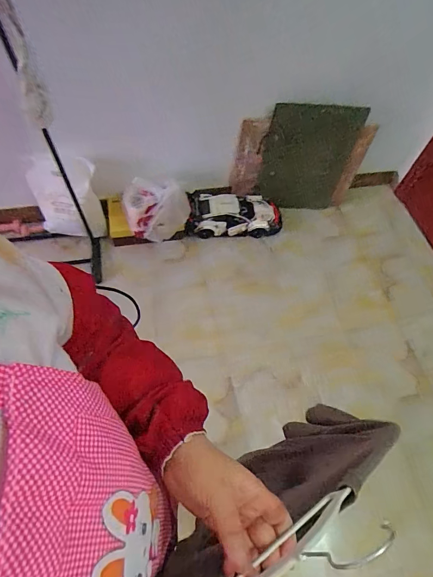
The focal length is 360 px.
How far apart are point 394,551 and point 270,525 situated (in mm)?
1208

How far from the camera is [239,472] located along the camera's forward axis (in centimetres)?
32.0

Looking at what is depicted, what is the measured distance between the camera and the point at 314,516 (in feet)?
1.059

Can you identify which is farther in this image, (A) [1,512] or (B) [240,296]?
(B) [240,296]

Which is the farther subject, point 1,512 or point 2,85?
point 2,85

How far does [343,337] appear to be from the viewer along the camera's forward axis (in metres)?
1.490

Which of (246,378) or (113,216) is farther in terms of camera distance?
(113,216)

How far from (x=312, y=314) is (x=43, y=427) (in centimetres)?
143.5

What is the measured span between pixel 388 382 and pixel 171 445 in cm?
132.7

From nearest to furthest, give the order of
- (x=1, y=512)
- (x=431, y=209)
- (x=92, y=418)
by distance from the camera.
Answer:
(x=1, y=512), (x=92, y=418), (x=431, y=209)

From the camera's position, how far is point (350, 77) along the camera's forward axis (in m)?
1.119

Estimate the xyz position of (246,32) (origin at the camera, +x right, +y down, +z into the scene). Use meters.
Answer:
(0.049, -0.418, 0.586)

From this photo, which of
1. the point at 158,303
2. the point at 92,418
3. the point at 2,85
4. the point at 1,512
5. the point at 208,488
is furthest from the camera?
the point at 158,303

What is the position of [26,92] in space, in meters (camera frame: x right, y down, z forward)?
(-0.514, -0.533, 0.973)

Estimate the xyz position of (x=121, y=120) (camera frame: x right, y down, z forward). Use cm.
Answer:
(-29.5, -52.2, 111.5)

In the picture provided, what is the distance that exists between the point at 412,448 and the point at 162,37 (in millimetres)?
1605

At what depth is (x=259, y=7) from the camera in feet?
1.577

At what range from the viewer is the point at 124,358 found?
36.5cm

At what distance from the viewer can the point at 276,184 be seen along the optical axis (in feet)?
5.527

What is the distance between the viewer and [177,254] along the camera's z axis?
5.248ft

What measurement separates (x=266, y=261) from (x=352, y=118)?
0.657m

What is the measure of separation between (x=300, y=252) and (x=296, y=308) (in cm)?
28.3

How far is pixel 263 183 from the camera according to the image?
5.532 feet
